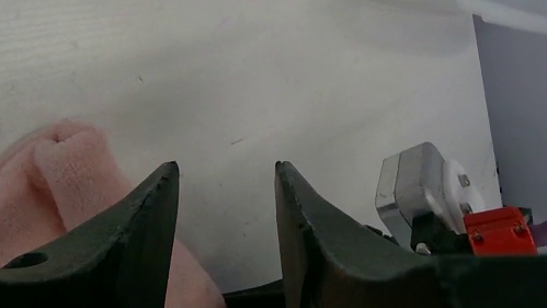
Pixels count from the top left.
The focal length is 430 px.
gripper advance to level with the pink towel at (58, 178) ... 2.8 centimetres
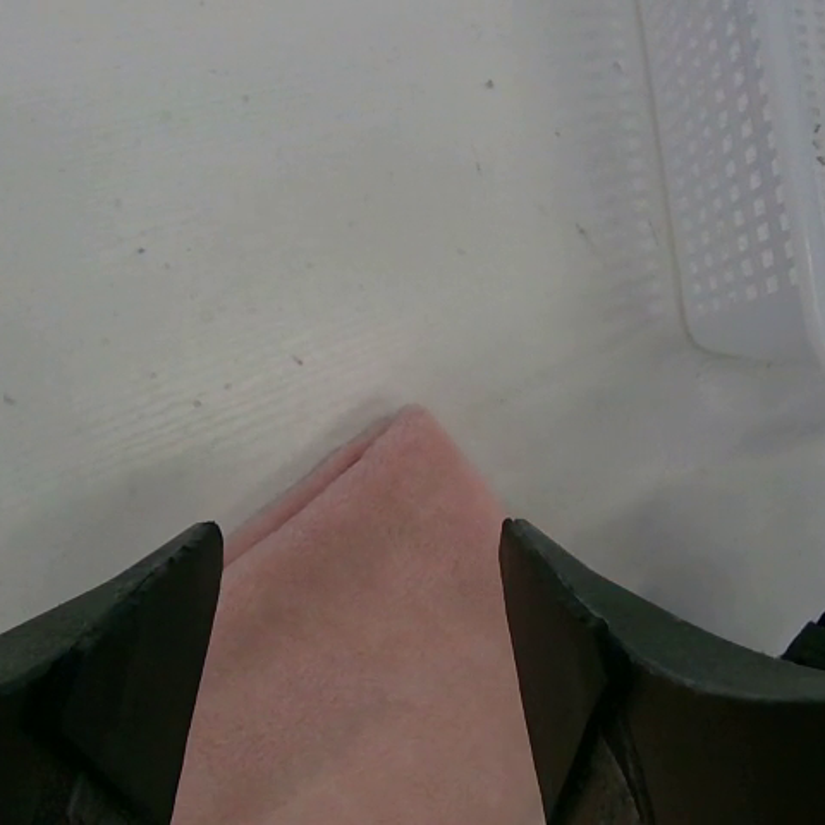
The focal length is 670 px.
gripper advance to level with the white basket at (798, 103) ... 15.7 centimetres
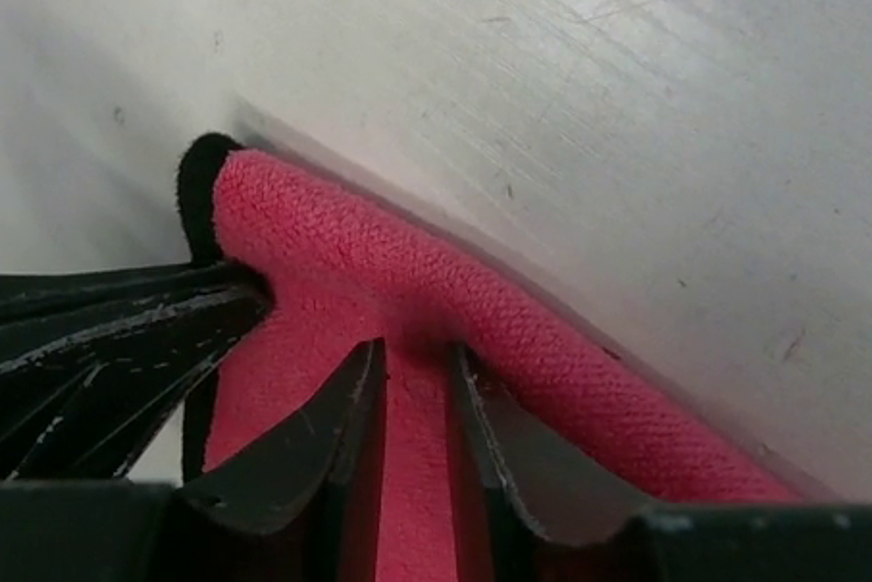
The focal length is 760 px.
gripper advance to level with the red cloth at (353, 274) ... 1.3 centimetres
